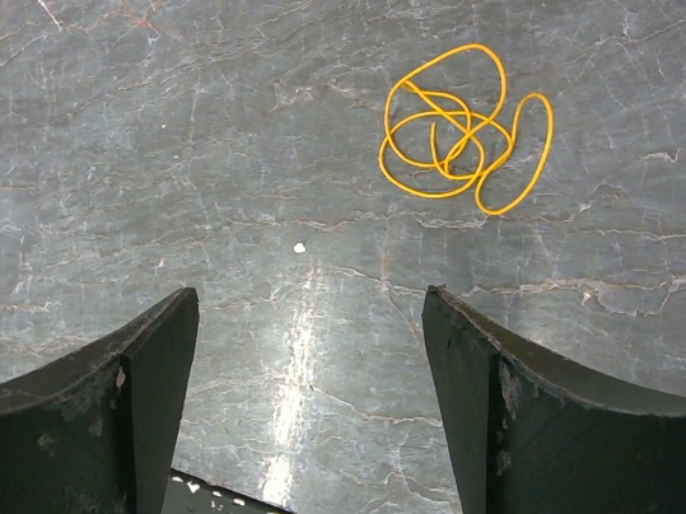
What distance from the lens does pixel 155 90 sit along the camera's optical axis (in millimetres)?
342

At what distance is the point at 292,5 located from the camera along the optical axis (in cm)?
32.0

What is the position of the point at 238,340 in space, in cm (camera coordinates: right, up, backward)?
(-6.4, -5.1, -30.5)

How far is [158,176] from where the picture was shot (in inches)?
13.14

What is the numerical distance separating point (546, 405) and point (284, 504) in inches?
9.89

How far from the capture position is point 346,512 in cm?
27.7

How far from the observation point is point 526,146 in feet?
0.892

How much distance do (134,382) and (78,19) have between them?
384 mm

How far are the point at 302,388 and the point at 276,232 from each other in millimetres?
95

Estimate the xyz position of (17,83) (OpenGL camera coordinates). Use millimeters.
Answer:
(-264, 141, -381)

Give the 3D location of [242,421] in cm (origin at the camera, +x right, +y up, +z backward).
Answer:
(-6.1, -9.9, -29.8)

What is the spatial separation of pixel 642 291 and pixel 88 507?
25.5 cm

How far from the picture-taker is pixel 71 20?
372 millimetres

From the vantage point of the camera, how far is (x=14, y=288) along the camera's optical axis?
1.173 feet

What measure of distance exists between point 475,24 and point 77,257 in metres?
0.305

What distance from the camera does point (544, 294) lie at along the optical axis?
26.2 centimetres

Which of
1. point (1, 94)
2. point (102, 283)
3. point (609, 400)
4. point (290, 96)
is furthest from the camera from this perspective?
point (1, 94)

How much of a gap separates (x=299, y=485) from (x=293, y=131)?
211 mm

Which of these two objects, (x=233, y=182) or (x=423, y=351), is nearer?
(x=423, y=351)

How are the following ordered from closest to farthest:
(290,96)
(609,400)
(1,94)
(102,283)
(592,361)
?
1. (609,400)
2. (592,361)
3. (290,96)
4. (102,283)
5. (1,94)

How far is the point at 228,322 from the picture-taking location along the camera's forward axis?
308mm

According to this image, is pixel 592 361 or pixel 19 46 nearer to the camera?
pixel 592 361

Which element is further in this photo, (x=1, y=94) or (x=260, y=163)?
(x=1, y=94)
